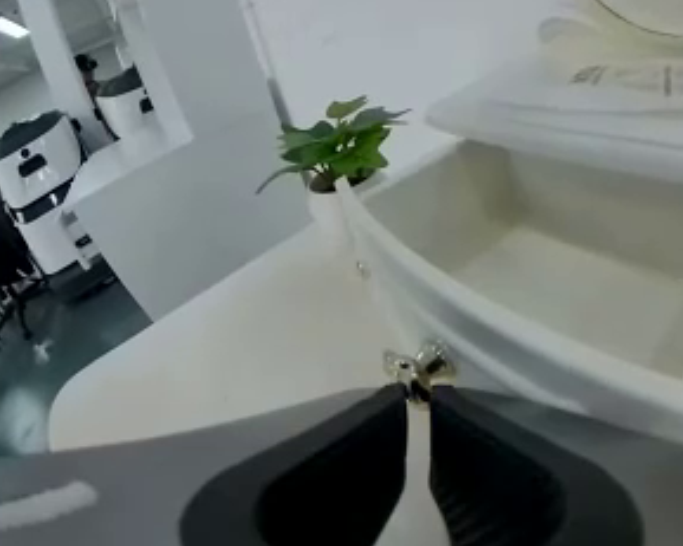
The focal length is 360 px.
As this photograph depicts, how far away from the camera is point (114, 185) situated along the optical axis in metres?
0.83

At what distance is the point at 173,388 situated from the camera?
208 millimetres

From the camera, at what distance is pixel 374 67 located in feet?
1.64

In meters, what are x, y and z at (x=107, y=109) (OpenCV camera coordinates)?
(-1.478, -0.923, 1.924)

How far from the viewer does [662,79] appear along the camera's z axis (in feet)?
0.35

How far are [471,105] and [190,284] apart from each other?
3.405ft

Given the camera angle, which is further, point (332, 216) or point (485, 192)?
point (332, 216)

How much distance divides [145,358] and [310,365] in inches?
4.94

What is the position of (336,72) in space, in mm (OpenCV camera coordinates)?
(-21, -375, 608)

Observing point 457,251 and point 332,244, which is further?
point 332,244

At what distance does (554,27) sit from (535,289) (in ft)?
0.59

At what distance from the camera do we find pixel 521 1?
24.2 centimetres

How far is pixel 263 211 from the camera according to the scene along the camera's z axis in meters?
1.09

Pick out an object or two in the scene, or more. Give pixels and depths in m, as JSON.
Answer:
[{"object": "small metal knob", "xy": [419, 367], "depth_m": 0.117}]

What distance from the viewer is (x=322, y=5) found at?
20.70 inches

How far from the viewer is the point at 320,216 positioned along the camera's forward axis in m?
0.26

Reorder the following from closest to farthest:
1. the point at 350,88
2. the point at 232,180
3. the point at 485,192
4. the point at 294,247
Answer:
the point at 485,192, the point at 294,247, the point at 350,88, the point at 232,180

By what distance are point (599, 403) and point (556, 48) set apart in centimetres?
22.7
